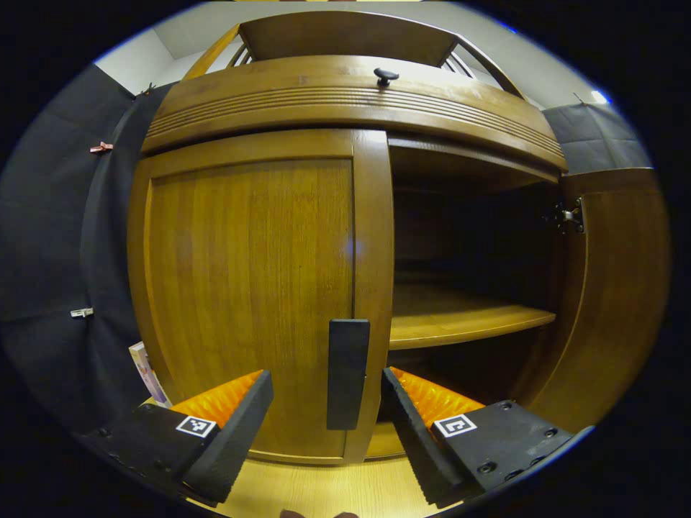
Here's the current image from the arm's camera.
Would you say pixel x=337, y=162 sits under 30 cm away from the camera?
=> Yes.
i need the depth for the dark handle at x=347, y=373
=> Approximately 15.9 cm.
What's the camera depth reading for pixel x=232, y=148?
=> Approximately 16.4 cm.
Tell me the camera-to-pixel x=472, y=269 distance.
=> Approximately 45.1 cm.
